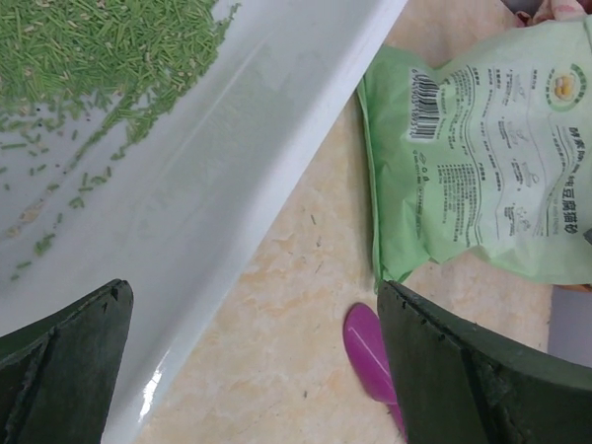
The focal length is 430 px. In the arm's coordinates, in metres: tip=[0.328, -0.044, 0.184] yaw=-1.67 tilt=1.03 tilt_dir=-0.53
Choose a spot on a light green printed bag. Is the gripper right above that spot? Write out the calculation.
Light green printed bag: pixel (488, 127)
Spot straight below the gripper: (220, 287)
Gap right in the image: about 0.334 m
Gap up in the image: about 0.134 m
Image right, in the arm's axes = (cos(yaw), sin(yaw)) = (cos(-1.67), sin(-1.67)) = (-0.099, -0.995)
Image up, in the arm's axes = (-sin(yaw), cos(yaw)) = (0.995, -0.099)
Move = gap right * image right + gap up * image up = 0.334 * (-0.099, -0.995) + 0.134 * (0.995, -0.099) = (0.100, -0.346) m
Goal = tip + move = (0.328, -0.044) + (0.100, -0.346) = (0.428, -0.390) m
Length of the move = sqrt(0.100^2 + (-0.346)^2) = 0.360 m
Lined up (within 0.02 m)? 0.360 >= 0.02, so no
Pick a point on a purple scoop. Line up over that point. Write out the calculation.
Purple scoop: pixel (361, 328)
Spot straight below the gripper: (220, 287)
Gap right in the image: about 0.248 m
Gap up in the image: about -0.063 m
Image right, in the arm's axes = (cos(yaw), sin(yaw)) = (cos(-1.67), sin(-1.67)) = (-0.099, -0.995)
Image up, in the arm's axes = (-sin(yaw), cos(yaw)) = (0.995, -0.099)
Move = gap right * image right + gap up * image up = 0.248 * (-0.099, -0.995) + (-0.063) * (0.995, -0.099) = (-0.087, -0.241) m
Goal = tip + move = (0.328, -0.044) + (-0.087, -0.241) = (0.241, -0.285) m
Length of the move = sqrt((-0.087)^2 + (-0.241)^2) = 0.256 m
Lined up already (within 0.02 m)? 0.256 >= 0.02, so no
